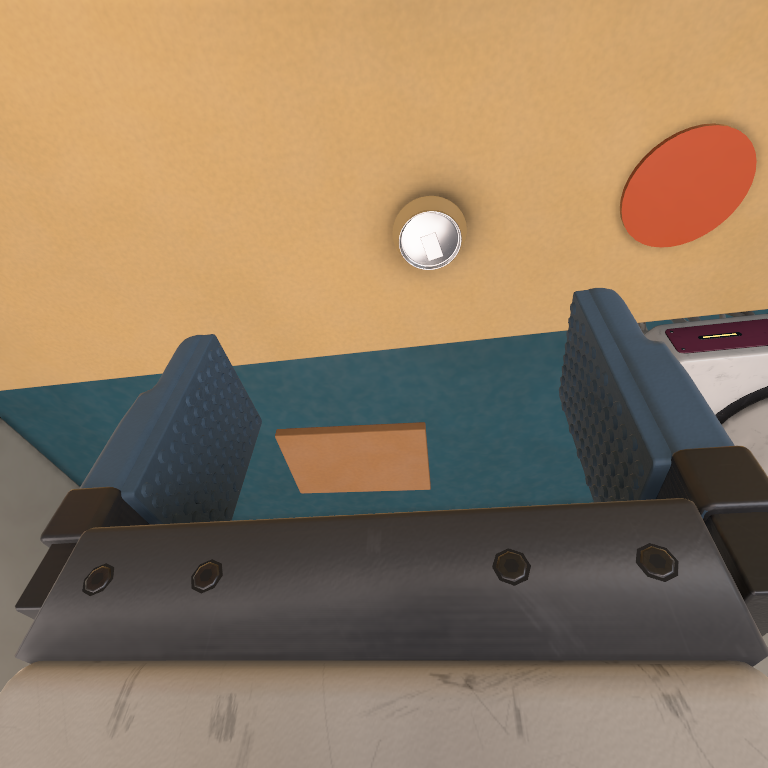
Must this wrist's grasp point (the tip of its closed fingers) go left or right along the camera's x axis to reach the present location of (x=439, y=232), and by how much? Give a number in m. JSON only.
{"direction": "right", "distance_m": 0.045}

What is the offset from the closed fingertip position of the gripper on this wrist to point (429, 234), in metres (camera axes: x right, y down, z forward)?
(0.036, -0.123, 0.256)

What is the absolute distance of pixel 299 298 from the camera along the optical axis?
47.2 cm

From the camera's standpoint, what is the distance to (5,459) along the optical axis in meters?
1.81

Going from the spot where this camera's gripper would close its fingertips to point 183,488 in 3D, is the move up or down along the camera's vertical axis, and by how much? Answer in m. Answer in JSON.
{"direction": "down", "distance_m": 0.030}

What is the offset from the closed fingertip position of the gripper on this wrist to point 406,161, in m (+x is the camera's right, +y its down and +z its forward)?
(0.016, -0.179, 0.242)

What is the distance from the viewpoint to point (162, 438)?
99 millimetres

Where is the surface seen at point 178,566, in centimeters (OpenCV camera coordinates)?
(-3.1, 2.7, 6.7)

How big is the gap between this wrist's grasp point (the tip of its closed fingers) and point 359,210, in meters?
0.31

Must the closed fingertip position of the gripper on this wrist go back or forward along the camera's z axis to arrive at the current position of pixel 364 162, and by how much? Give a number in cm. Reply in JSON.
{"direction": "forward", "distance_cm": 24.4}

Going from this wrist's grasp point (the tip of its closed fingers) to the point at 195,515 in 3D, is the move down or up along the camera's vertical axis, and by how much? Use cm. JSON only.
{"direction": "down", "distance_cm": 3.7}

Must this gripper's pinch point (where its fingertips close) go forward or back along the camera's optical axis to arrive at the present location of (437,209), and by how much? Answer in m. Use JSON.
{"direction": "forward", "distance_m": 0.243}

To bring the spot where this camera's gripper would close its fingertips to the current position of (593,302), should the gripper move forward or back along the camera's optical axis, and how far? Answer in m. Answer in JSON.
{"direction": "back", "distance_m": 0.025}

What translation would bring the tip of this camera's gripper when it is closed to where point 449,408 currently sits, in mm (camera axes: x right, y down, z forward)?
(240, 96, 1535)

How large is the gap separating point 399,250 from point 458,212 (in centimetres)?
6.0

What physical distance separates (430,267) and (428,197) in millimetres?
60

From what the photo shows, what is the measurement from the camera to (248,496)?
7.087ft

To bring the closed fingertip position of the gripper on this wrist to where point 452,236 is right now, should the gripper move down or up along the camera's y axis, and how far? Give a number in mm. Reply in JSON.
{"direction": "up", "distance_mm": 122}

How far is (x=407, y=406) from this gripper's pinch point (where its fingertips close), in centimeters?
154.2

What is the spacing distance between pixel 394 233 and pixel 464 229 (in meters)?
0.06
